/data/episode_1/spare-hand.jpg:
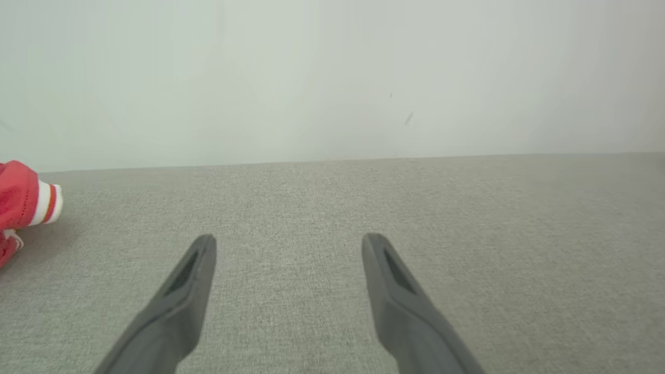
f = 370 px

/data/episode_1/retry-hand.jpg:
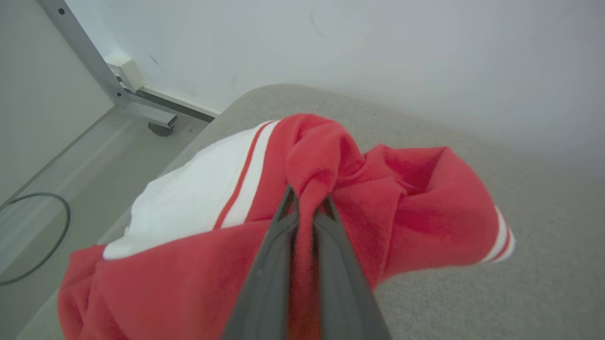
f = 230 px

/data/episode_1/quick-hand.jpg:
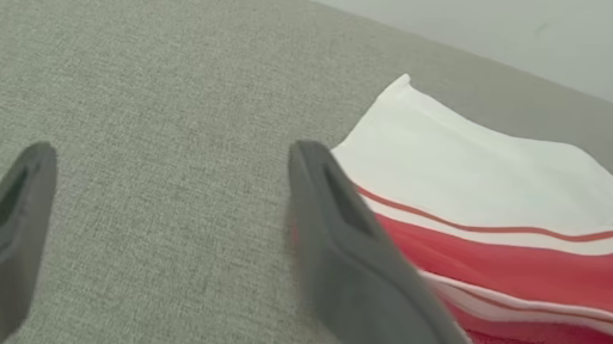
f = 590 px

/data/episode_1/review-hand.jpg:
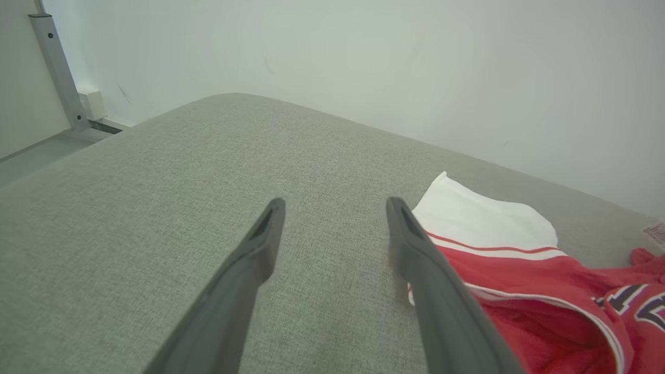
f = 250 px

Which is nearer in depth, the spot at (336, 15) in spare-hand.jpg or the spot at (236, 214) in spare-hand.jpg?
the spot at (236, 214) in spare-hand.jpg

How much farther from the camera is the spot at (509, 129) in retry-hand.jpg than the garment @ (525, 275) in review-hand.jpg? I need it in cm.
14.3 centimetres

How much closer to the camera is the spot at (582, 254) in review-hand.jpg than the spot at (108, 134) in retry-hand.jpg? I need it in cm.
38.0 centimetres

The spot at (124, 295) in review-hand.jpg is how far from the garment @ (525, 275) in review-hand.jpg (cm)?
30.2 centimetres

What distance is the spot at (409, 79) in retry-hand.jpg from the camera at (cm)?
35.6 centimetres

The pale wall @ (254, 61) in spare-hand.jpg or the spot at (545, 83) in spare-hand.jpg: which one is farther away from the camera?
the spot at (545, 83) in spare-hand.jpg

